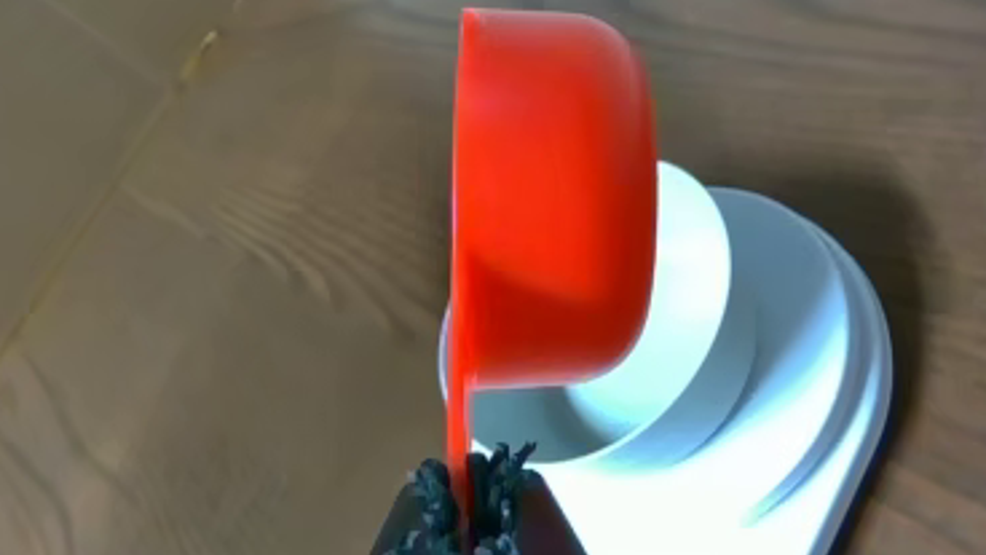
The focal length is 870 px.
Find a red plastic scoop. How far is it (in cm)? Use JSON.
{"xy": [550, 108], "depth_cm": 10.3}
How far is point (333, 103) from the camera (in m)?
0.715
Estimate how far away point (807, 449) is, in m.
0.273
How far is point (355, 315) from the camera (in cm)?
53.9
